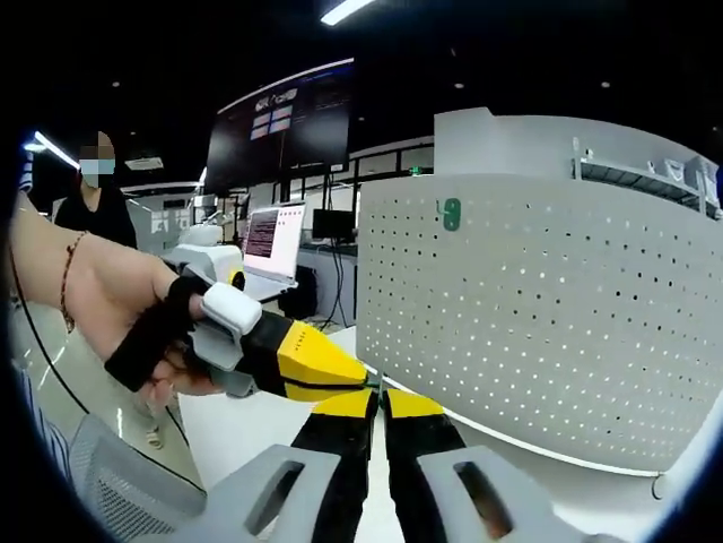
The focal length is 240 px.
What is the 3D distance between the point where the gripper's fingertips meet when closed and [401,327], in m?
0.275

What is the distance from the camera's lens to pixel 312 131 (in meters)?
0.514

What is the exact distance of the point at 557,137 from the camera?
1763 millimetres

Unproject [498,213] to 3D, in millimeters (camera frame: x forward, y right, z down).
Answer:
(259, 150, -80)

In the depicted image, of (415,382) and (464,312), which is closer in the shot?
(464,312)

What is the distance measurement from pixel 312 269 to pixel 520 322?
7.968 feet

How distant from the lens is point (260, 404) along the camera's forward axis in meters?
0.338

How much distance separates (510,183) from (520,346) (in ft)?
0.668

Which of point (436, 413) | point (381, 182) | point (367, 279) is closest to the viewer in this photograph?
point (436, 413)

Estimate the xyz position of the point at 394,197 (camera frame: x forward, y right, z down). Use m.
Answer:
(0.373, 0.030, -0.131)

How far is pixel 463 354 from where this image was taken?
0.319 metres

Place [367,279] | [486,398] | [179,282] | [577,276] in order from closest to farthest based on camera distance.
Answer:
[179,282]
[577,276]
[486,398]
[367,279]

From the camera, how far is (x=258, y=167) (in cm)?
58.7

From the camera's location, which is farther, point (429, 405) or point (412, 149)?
point (412, 149)

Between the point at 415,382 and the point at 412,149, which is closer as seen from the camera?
the point at 415,382

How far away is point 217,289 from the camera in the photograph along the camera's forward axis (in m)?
0.106

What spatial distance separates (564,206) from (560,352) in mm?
172

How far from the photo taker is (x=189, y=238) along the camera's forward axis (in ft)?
0.506

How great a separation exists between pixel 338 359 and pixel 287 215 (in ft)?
2.172

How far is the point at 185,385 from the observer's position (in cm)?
10.9

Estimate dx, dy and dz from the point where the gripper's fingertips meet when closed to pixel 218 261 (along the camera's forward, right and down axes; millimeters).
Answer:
(22, -129, -68)

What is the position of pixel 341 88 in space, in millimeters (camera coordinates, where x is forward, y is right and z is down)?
(469, -90, -489)

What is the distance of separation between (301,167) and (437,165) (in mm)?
2743

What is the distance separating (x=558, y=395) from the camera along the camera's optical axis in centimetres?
21.5

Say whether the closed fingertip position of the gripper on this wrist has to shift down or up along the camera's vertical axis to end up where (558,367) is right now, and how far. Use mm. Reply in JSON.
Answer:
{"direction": "down", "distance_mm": 55}

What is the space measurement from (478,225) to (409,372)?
272 millimetres

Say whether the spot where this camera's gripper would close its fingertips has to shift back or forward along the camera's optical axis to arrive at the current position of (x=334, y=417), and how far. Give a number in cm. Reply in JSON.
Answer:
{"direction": "back", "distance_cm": 5.2}
